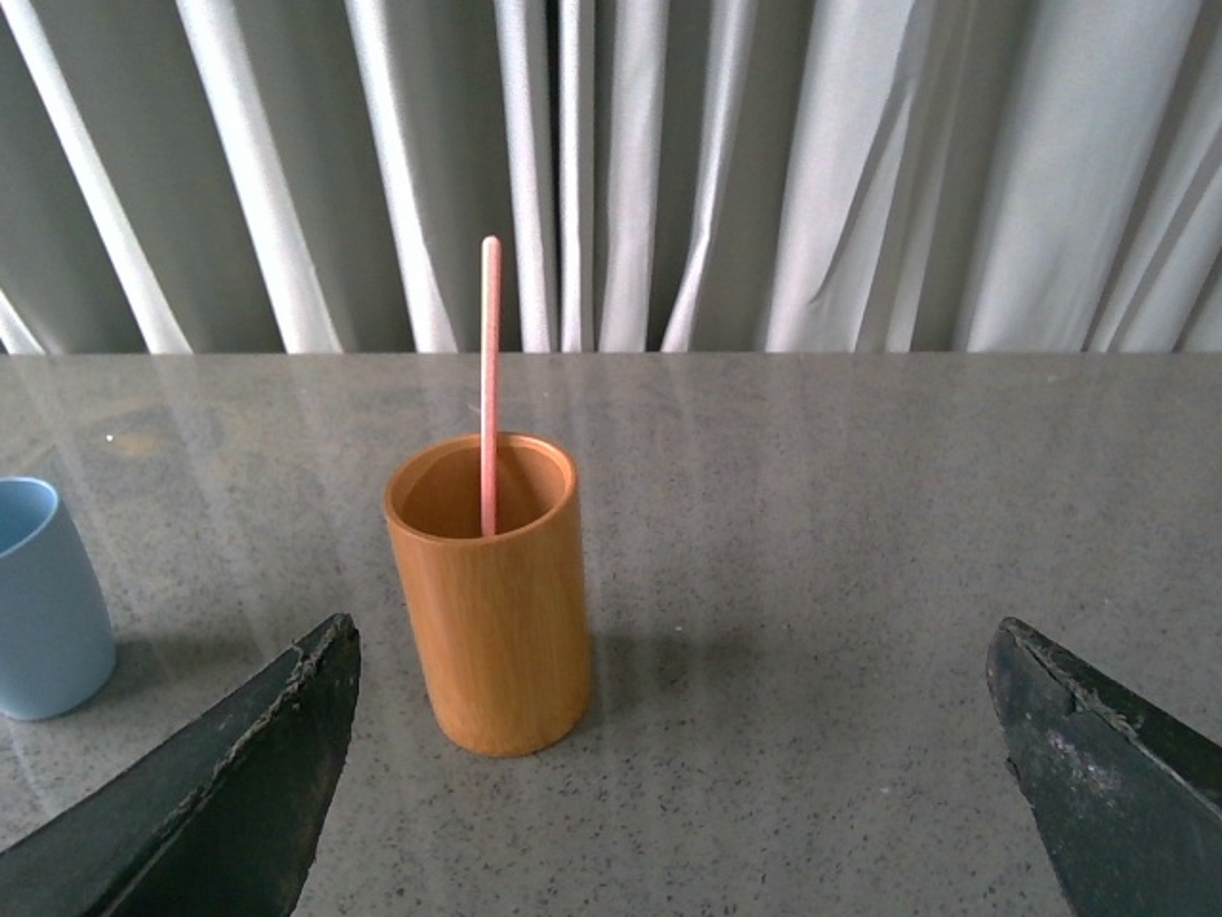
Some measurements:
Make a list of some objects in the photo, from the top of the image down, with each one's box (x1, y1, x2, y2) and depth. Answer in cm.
1. white curtain: [0, 0, 1222, 353], 66.8 cm
2. pink straw: [479, 237, 502, 537], 33.7 cm
3. orange cup: [384, 434, 592, 757], 30.7 cm
4. light blue cup: [0, 478, 116, 720], 36.2 cm

